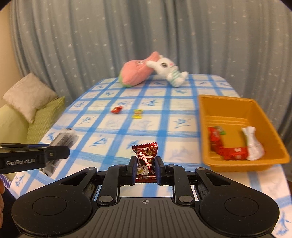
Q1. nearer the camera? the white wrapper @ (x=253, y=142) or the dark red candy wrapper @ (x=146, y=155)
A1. The dark red candy wrapper is in front.

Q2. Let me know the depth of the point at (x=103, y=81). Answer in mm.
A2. Somewhere near 860mm.

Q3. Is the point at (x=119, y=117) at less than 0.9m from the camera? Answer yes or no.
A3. Yes.

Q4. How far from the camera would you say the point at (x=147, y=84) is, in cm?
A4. The point at (x=147, y=84) sits about 69.1cm away.

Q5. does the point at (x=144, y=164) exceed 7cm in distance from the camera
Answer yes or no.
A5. Yes.

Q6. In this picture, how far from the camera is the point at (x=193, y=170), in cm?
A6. Approximately 27.5cm.

